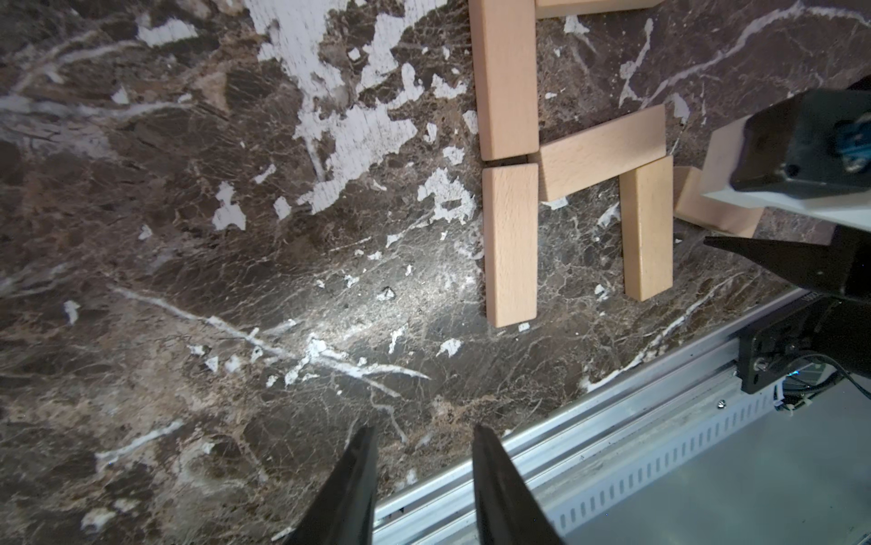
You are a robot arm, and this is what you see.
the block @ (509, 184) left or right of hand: right
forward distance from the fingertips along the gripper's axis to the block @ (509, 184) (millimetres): 107
